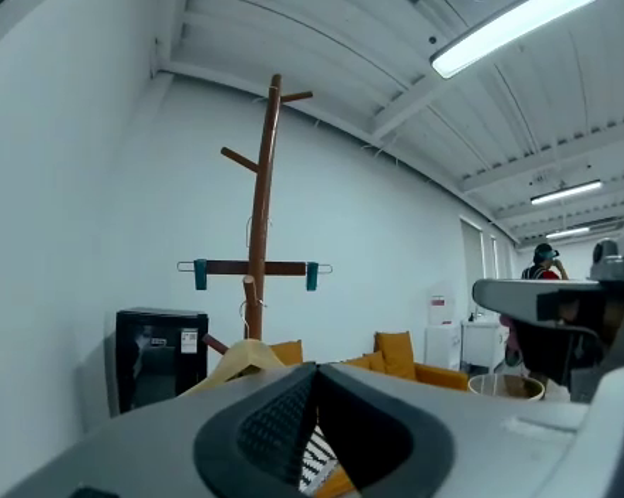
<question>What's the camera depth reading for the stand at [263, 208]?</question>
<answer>Estimated at 0.41 metres.</answer>
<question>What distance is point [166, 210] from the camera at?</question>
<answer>Close to 1.16 metres.</answer>
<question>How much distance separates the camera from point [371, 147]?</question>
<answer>Point [371, 147] sits about 2.26 metres away.</answer>
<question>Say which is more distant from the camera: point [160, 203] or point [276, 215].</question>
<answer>I'd go with point [276, 215].</answer>
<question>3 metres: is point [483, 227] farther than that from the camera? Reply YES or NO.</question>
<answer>YES</answer>
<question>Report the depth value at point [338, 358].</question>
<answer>Approximately 1.54 metres.</answer>
